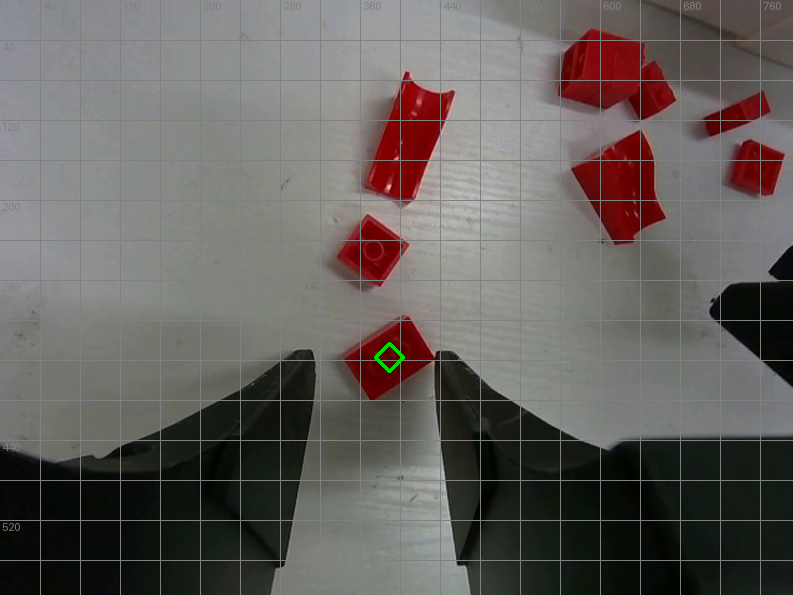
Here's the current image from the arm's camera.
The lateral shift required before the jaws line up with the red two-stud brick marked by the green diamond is 0.3 centimetres right.
